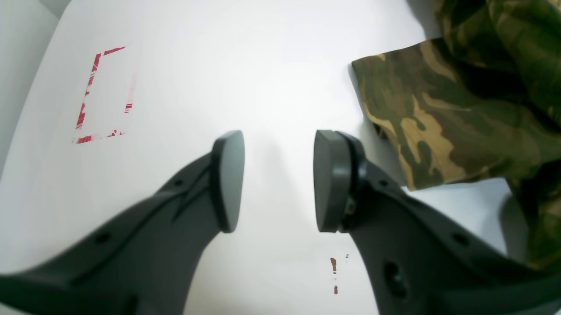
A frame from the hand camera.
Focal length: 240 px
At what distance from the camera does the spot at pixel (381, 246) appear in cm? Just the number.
7.9
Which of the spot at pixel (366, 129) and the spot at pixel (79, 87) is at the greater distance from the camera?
spot at pixel (79, 87)
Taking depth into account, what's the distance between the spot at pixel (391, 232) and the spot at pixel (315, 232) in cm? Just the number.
11.3
